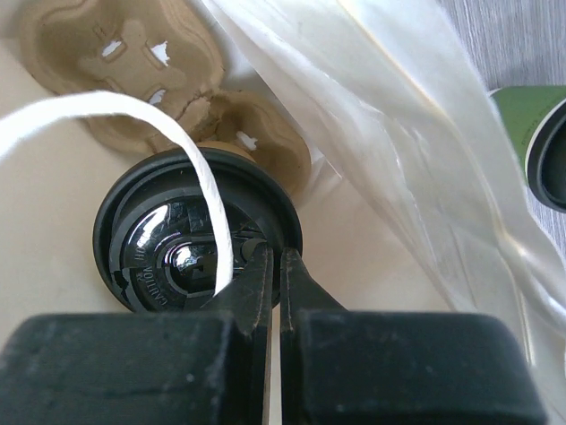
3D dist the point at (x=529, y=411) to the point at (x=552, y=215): 17 inches
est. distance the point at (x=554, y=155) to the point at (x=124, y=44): 12 inches
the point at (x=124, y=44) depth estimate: 10 inches
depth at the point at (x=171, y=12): 9 inches
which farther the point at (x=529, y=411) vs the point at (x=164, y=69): the point at (x=164, y=69)
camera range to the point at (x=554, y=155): 9 inches
